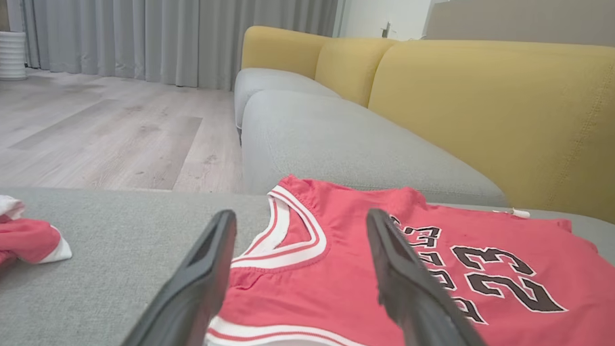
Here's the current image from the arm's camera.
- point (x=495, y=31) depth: 53.3 inches.
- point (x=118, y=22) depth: 124.6 inches.
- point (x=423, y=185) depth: 26.8 inches.
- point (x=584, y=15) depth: 38.9 inches.
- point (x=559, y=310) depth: 10.7 inches.
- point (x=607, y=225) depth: 22.2 inches.
